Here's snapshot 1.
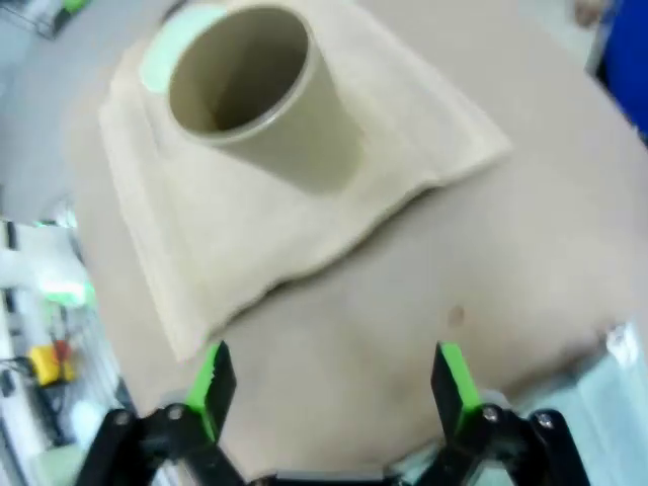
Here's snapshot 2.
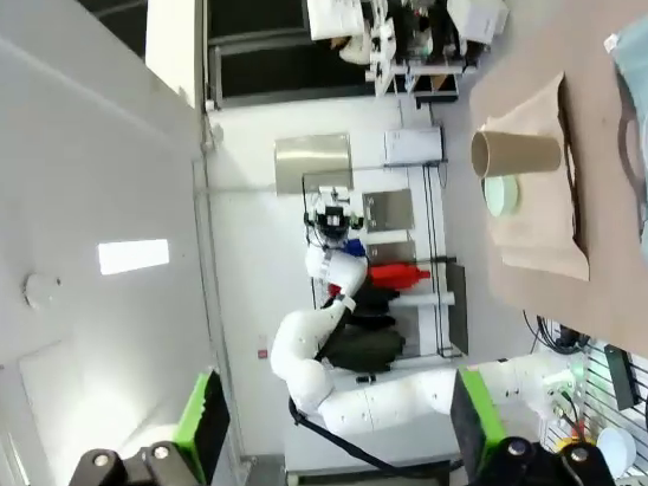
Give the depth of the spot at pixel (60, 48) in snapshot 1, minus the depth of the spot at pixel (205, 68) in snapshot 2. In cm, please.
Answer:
-207.4 cm
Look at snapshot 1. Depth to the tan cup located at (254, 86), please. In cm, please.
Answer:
22.8 cm
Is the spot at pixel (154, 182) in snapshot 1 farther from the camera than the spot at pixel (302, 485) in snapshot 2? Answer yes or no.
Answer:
no
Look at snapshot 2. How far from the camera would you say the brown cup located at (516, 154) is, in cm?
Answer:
68.8 cm
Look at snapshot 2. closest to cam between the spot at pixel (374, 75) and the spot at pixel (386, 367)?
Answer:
the spot at pixel (374, 75)
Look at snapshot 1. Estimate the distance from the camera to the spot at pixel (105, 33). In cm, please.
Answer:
192.0 cm
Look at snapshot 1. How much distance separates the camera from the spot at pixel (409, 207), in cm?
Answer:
29.5 cm
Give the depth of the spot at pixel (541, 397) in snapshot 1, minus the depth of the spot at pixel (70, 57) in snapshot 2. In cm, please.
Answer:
-163.2 cm
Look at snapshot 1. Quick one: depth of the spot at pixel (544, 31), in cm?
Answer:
27.0 cm
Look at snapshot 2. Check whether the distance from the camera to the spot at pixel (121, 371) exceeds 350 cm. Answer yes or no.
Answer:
no
